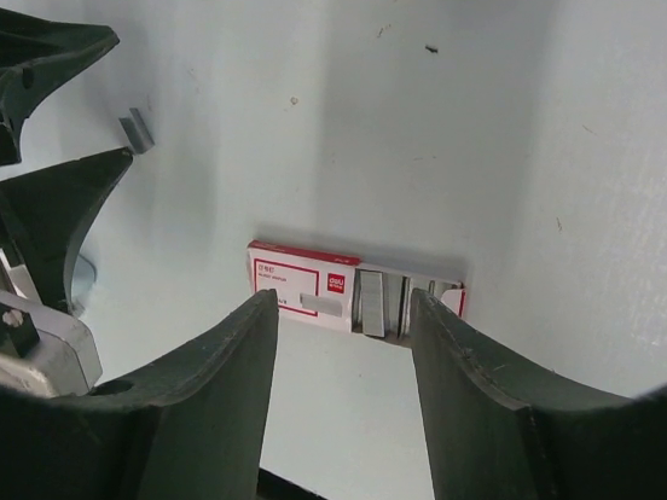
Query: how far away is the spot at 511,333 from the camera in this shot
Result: Close to 22.4 cm.
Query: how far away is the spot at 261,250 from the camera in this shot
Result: Close to 26.7 cm.
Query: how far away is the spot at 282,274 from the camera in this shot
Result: Close to 26.4 cm.
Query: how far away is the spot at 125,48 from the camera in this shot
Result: Close to 29.6 cm.
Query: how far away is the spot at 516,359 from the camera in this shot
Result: Close to 8.8 cm.
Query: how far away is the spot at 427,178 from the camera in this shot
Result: Close to 22.4 cm.
